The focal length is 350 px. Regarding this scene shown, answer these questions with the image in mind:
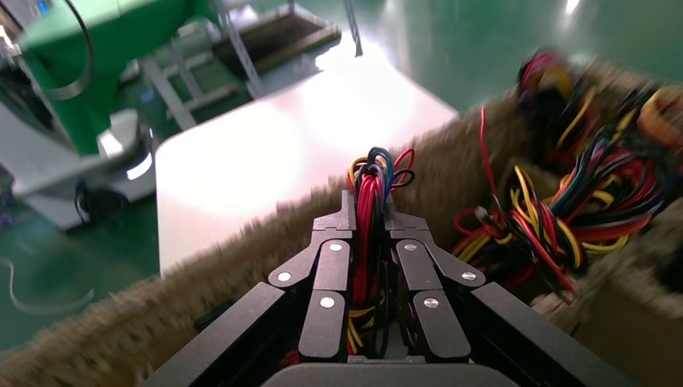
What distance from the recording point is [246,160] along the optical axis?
70.5 centimetres

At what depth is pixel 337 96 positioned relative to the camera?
78.9 centimetres

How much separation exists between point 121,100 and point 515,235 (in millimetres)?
3275

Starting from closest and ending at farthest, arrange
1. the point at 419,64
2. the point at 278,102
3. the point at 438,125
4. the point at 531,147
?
the point at 531,147 → the point at 438,125 → the point at 278,102 → the point at 419,64

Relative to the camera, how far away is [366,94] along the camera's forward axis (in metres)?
0.764

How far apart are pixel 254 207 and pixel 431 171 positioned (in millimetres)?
459

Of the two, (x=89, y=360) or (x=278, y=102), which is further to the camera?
(x=278, y=102)

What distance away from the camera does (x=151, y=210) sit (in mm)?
1713

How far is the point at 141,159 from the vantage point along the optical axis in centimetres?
165.6

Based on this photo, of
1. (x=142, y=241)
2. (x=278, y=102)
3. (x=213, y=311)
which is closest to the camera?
(x=213, y=311)

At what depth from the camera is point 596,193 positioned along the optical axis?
162mm

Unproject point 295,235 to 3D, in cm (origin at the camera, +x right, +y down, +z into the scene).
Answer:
(-2.5, 2.0, 17.9)

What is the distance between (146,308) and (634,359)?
0.742ft

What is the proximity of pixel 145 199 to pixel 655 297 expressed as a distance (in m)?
2.003

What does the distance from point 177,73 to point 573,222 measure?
300.1 cm

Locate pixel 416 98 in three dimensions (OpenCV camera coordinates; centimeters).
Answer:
(14.5, -19.9, 71.0)

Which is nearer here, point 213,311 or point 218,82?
point 213,311

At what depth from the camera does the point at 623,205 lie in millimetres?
157

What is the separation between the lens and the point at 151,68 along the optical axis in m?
1.210

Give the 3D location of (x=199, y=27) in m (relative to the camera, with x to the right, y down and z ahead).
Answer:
(-1.296, -1.516, 3.123)

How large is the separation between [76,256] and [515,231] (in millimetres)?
1997

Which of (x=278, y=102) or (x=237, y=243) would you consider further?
(x=278, y=102)

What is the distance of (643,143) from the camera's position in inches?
6.25
